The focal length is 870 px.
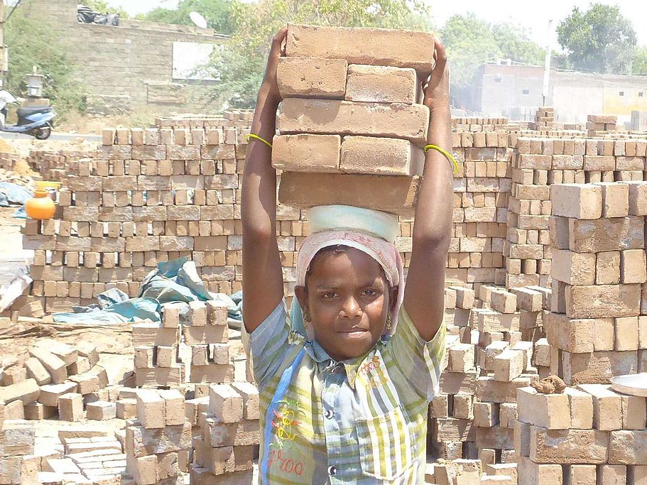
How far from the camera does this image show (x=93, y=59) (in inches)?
1773

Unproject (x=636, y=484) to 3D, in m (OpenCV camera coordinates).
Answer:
(1.62, 1.25, 4.49)

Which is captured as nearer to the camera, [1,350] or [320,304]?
[320,304]

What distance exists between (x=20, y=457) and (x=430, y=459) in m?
3.38

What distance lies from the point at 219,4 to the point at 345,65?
77.4 m

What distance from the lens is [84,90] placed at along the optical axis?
42854 millimetres

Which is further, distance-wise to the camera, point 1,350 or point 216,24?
point 216,24

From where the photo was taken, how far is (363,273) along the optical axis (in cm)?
246

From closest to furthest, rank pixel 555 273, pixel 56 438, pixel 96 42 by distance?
pixel 555 273 < pixel 56 438 < pixel 96 42

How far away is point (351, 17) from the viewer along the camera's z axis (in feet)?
124

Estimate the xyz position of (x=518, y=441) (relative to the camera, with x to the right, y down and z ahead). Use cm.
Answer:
(103, 105, 460)

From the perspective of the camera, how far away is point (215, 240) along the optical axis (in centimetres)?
1232

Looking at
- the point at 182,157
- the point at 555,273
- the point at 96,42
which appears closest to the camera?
the point at 555,273

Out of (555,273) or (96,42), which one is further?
(96,42)

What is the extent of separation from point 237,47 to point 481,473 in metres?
40.5

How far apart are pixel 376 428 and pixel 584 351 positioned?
306 centimetres

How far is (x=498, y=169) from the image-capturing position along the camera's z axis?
1264 centimetres

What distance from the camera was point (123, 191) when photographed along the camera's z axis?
1199 cm

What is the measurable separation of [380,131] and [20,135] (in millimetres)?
32338

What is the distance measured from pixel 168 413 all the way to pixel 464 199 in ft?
26.3

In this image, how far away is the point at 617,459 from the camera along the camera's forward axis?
4444 millimetres

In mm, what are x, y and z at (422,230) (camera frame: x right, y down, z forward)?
(282, -34, 2465)

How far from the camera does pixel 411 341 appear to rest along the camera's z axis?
247 cm
